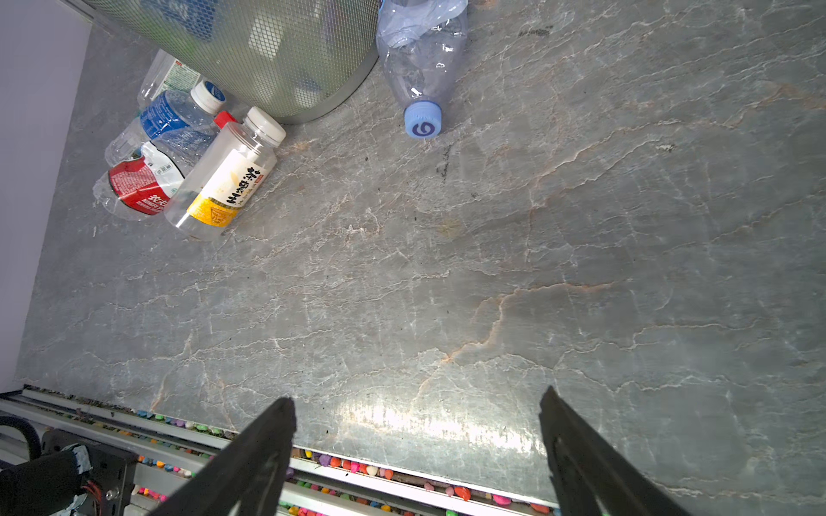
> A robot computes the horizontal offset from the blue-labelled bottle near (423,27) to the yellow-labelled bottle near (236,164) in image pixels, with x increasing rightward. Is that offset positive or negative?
negative
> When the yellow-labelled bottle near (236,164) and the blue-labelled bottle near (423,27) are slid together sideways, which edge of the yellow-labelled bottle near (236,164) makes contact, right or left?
right
